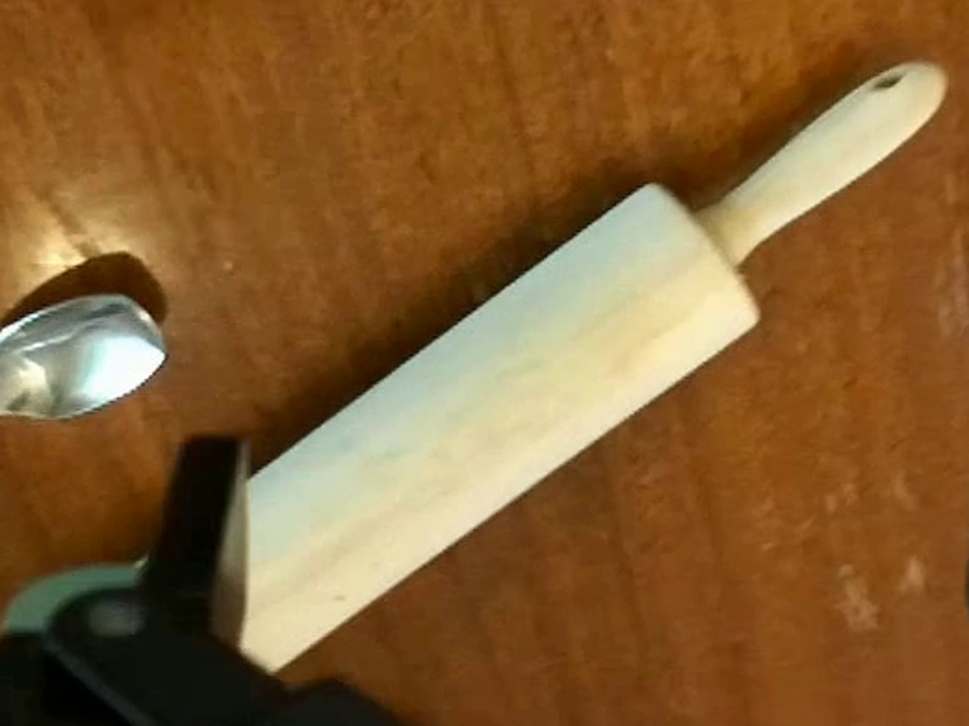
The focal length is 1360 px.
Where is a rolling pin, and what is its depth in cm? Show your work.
Pixel: (624, 312)
Endpoints: (528, 271), (630, 413)
Apparent size = sqrt((630 - 528)^2 + (413 - 271)^2) = 175 px
Real size ≈ 5.3 cm
Distance = focal length * real size / apparent size = 1360 * 5.3 / 175 = 41.2 cm
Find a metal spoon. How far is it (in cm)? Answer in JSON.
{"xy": [71, 359], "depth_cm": 44.2}
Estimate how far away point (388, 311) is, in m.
0.465
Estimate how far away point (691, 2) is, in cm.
43.0
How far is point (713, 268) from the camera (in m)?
0.384
